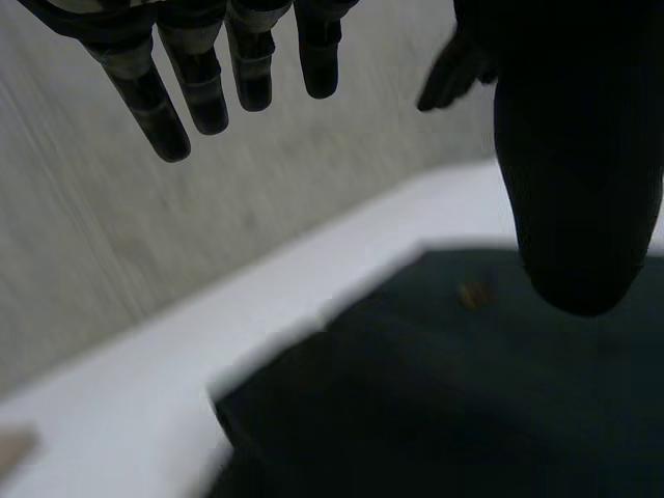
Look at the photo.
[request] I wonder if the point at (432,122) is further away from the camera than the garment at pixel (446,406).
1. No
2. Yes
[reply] 2. Yes
